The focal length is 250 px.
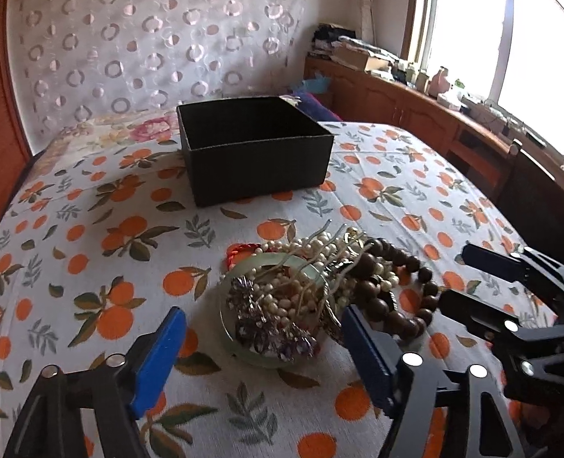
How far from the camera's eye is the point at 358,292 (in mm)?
141

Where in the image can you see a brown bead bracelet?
(380, 305)

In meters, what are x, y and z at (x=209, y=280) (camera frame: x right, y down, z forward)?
(-0.048, 0.034, 0.160)

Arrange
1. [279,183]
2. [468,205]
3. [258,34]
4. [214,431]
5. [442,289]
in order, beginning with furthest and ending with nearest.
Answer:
[258,34], [468,205], [279,183], [442,289], [214,431]

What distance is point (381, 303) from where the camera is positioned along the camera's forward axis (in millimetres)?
132

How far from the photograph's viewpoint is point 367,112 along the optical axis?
1541 mm

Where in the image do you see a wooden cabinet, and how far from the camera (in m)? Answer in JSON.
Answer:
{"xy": [408, 108], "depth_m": 1.230}

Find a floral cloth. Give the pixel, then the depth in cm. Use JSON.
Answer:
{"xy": [142, 129], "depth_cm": 94.3}

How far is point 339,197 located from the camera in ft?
0.790

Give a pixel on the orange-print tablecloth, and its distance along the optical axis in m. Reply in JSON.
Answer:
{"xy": [80, 227], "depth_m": 0.177}

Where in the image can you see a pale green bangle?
[261, 258]

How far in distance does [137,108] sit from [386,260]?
211.1 centimetres

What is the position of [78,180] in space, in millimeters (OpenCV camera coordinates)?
(-244, -64, 227)

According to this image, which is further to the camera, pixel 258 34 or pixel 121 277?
pixel 258 34

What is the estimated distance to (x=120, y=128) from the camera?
0.943 m

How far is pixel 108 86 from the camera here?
1344 mm

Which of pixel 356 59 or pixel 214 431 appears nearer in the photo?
pixel 214 431

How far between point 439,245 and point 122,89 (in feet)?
6.971

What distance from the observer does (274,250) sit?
0.181 metres

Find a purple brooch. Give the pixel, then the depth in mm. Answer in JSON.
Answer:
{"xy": [265, 326], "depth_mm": 125}

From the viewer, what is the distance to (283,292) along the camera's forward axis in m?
0.149

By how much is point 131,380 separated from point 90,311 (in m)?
0.110

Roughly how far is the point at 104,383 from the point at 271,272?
114mm
